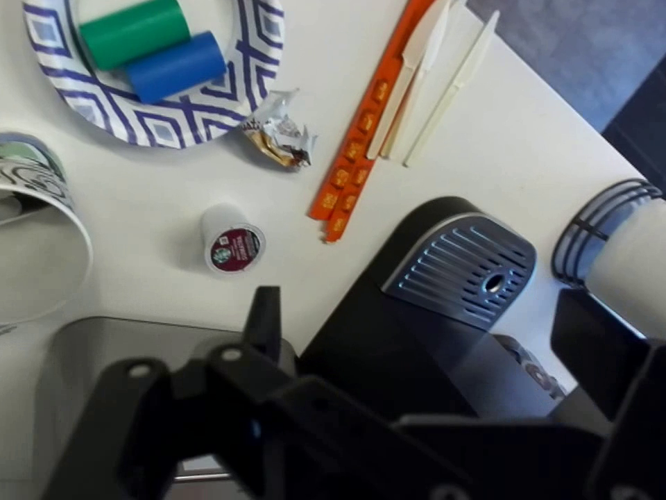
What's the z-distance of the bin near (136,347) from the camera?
Looks like 16 inches.
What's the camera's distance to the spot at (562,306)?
Looks like 6 inches.
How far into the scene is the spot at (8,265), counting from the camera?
About 11 inches from the camera.
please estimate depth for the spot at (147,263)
Somewhere near 16 inches.
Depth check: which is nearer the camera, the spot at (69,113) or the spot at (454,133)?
The spot at (69,113).
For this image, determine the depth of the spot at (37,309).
The spot at (37,309) sits about 11 inches away.
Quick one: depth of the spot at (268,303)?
Depth: 6 inches.
